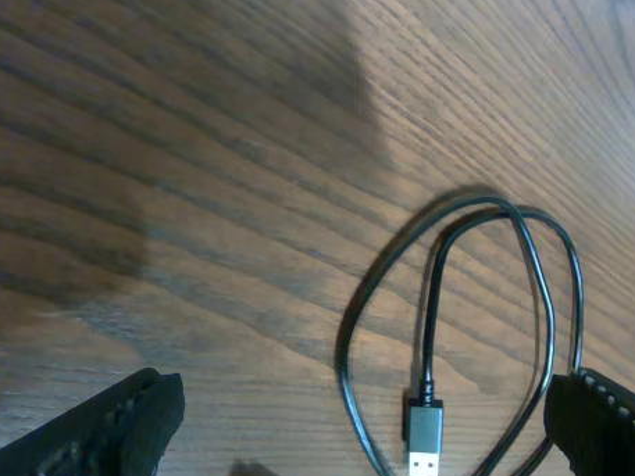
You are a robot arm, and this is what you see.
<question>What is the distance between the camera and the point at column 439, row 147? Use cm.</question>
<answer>18.4 cm.</answer>
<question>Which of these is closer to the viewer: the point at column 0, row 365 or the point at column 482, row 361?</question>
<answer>The point at column 0, row 365.</answer>
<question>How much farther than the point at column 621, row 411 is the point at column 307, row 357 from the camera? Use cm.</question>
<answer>8.8 cm.</answer>
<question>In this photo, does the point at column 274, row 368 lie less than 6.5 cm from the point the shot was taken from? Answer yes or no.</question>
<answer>No.</answer>
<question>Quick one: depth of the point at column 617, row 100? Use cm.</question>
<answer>27.3 cm.</answer>
